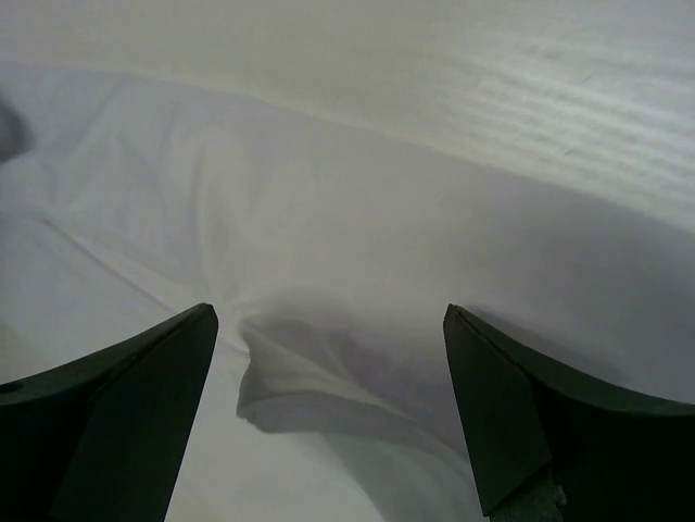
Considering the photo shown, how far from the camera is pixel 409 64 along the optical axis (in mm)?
170

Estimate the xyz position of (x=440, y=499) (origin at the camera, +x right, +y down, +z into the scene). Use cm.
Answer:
(4.1, 10.2, 18.6)

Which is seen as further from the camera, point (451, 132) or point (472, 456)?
point (451, 132)

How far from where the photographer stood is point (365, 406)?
200mm

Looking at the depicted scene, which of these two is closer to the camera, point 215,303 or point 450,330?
point 450,330

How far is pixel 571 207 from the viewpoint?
0.483 feet

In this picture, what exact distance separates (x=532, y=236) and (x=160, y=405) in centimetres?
13.3

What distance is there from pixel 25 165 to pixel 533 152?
14.87 inches

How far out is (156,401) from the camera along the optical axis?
10.4cm

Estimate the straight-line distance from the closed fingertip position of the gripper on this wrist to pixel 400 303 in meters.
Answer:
0.046

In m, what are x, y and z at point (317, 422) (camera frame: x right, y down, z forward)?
(-0.015, 0.079, 0.216)

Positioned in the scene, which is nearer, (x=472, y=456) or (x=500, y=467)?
(x=500, y=467)

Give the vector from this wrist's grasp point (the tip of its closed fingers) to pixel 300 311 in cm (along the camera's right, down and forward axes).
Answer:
(-1.7, 0.5, 6.4)

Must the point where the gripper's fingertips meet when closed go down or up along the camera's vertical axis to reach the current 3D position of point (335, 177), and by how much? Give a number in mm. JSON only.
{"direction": "up", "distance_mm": 57}

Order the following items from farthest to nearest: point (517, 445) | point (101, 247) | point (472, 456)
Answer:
point (101, 247), point (472, 456), point (517, 445)

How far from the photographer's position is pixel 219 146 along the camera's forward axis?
0.748ft

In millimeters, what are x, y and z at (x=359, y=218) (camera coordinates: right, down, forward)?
(5, -22, 190)

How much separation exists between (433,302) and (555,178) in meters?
0.065

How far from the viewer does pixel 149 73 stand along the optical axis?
0.250m

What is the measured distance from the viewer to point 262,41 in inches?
8.10

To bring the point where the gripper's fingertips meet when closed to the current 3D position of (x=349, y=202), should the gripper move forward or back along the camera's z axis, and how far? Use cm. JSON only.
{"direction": "forward", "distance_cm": 4.2}

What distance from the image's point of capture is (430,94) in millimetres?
167

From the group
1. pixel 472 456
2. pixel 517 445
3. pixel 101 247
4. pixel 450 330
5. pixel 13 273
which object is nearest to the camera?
pixel 517 445

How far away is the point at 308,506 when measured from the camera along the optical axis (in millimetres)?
226

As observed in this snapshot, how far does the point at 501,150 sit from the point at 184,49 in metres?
0.183

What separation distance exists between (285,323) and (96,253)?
0.173 m

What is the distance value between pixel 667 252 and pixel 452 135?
0.273ft
